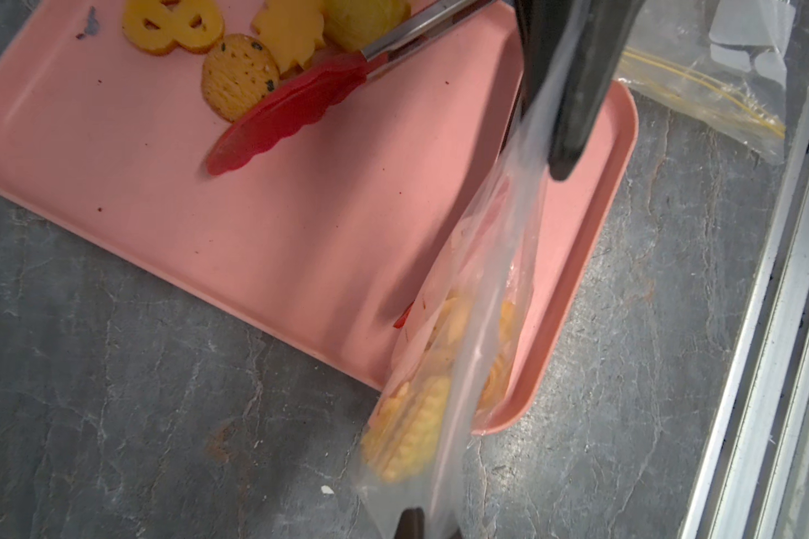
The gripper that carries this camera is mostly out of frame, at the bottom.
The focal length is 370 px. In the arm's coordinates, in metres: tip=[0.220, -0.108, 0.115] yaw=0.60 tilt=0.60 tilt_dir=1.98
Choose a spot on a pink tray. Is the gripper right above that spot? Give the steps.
Pink tray: at (306, 240)
Where the gripper would land: (400, 446)
Gap right in the picture: about -0.052 m
Gap up in the picture: about 0.105 m
Picture right, in the arm's axes = (cos(yaw), sin(yaw)) = (cos(0.60), sin(0.60)) = (0.825, 0.565)
Picture up, in the arm's axes = (-sin(yaw), cos(yaw)) = (-0.565, 0.825)
Move = gap right * picture right + gap up * picture up = -0.052 * (0.825, 0.565) + 0.105 * (-0.565, 0.825) = (-0.102, 0.057) m
Target = tip + move = (0.220, -0.108) + (-0.102, 0.057) = (0.118, -0.051) m
Length of the move = sqrt((-0.102)^2 + 0.057^2) = 0.117 m
Lined up (within 0.02 m)? 0.117 >= 0.02, so no
